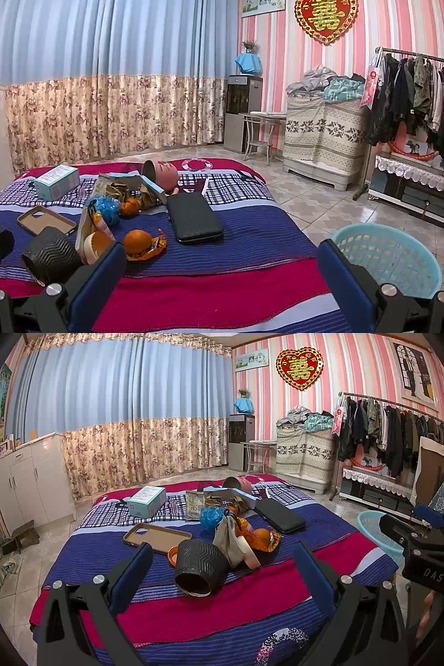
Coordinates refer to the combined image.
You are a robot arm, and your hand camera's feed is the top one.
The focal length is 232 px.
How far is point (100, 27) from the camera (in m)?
1.88
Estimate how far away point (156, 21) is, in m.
2.26
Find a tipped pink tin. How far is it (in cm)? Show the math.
Pixel: (161, 174)
Edge pixels: (145, 160), (178, 186)
Size in the image = √((178 - 145)² + (186 - 160)²) = 42 px
True size ≈ 9.5 cm
Depth = focal length × true size / size in the image = 232 × 9.5 / 42 = 52.5 cm
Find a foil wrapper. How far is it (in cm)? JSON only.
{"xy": [156, 249], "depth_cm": 32.9}
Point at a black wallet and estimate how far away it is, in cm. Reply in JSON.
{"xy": [195, 218], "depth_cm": 41.1}
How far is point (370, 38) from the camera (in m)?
1.71
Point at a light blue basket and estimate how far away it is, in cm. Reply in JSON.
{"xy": [385, 260], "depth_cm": 40.5}
